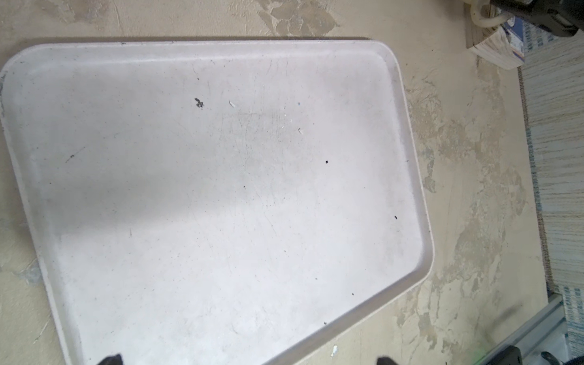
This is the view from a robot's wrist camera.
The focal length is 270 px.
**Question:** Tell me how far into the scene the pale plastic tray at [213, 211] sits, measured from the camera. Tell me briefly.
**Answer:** I'd say 21.3 cm.

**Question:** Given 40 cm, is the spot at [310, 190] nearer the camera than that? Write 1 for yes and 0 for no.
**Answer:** 1

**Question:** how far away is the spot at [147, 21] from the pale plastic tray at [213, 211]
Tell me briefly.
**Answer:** Best guess: 15.2 cm.

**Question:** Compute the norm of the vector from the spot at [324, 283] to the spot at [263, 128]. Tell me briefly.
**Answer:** Close to 15.7 cm.

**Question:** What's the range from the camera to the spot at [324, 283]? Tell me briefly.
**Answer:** I'd say 27.3 cm.

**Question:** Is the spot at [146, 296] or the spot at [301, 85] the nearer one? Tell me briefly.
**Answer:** The closer one is the spot at [146, 296].

